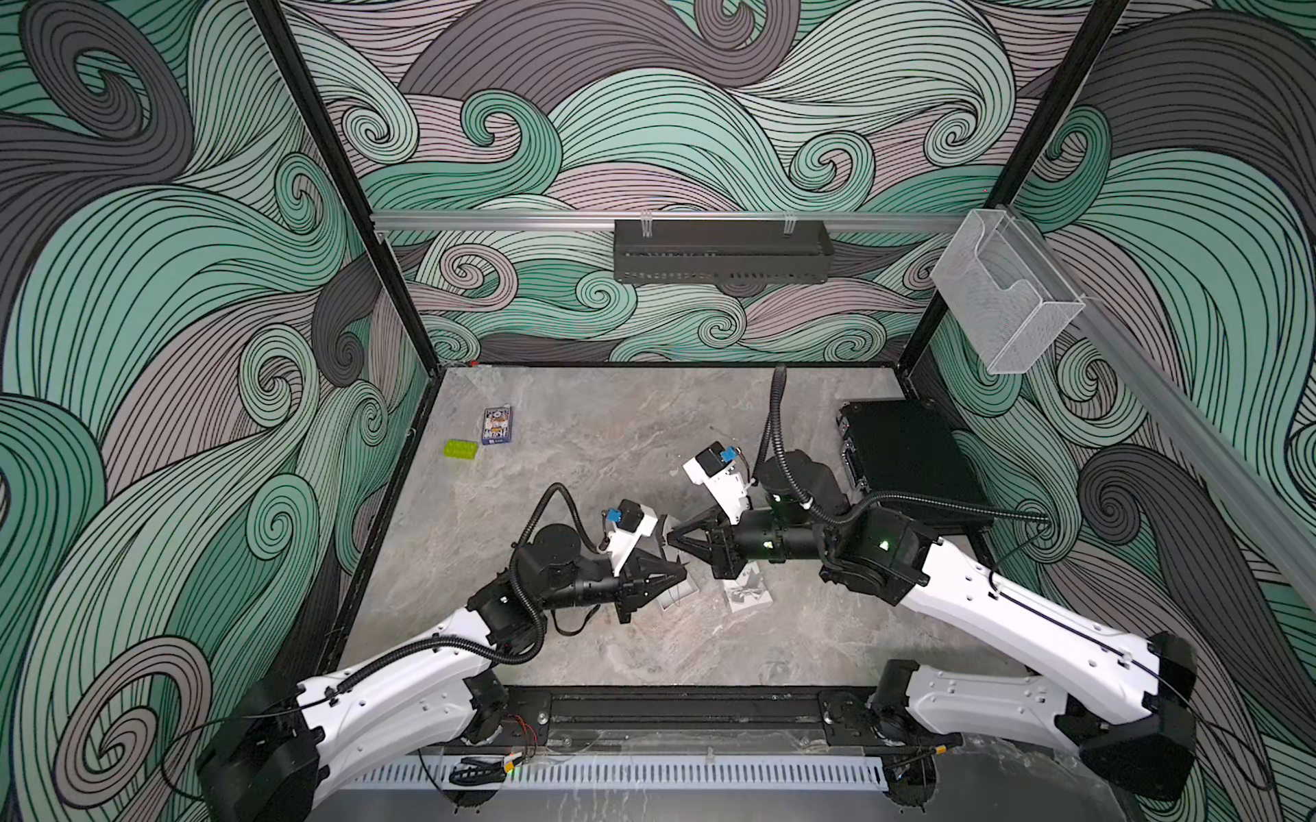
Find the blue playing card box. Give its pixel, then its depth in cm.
(497, 420), 110.5 cm
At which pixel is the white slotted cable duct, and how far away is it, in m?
(415, 773), 0.709 m
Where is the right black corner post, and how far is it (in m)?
(920, 335), 1.188 m
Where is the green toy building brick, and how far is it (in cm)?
(452, 449), 105.4 cm
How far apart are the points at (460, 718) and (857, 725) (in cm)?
56.2
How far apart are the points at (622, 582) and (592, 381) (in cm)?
66.0
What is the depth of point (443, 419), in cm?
113.0
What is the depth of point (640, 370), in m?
1.216
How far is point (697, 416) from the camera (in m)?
1.141
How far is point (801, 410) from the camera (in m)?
1.144
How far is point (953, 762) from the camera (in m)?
0.717
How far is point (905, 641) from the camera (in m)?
0.824
